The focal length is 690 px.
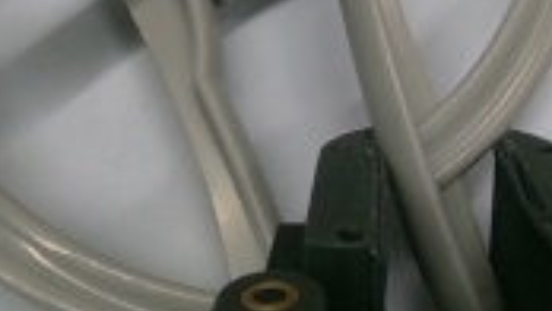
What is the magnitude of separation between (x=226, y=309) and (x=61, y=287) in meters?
0.04

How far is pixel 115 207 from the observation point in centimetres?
11.1

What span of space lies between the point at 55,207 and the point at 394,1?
6.0 centimetres

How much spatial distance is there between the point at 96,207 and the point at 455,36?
0.06 metres

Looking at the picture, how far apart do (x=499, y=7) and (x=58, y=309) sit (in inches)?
3.38

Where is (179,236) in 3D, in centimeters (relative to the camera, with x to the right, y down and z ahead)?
(-1.4, 1.2, 10.9)

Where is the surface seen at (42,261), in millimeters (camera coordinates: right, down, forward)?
(-31, 14, 98)

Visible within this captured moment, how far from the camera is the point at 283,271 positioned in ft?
0.24

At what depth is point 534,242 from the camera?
7.4 cm

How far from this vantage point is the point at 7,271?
10.2 cm

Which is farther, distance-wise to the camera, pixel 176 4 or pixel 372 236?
pixel 176 4

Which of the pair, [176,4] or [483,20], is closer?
[176,4]

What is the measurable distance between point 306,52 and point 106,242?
4.4cm

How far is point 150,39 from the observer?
9.5 cm

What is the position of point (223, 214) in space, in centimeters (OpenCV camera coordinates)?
(-0.6, 0.7, 8.9)

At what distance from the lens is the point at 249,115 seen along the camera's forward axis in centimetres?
11.5

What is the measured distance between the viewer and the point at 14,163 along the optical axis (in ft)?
0.37

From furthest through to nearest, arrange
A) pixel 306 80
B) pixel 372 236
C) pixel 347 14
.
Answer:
pixel 306 80
pixel 347 14
pixel 372 236

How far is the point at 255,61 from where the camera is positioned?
117 millimetres

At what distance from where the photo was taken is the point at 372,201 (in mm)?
78

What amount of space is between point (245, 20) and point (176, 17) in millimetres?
24

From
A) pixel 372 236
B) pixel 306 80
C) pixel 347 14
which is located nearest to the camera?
pixel 372 236
